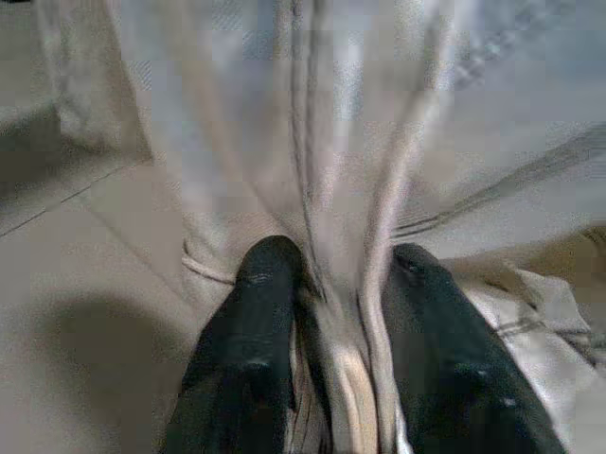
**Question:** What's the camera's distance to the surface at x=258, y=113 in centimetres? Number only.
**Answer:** 8.8

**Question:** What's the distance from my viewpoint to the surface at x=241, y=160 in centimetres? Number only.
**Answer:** 9.7

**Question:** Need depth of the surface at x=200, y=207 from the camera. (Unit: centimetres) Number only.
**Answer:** 11.0

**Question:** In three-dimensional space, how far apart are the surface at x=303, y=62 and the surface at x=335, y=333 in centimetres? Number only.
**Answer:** 6.0

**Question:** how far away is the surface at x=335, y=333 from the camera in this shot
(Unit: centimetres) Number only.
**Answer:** 8.4

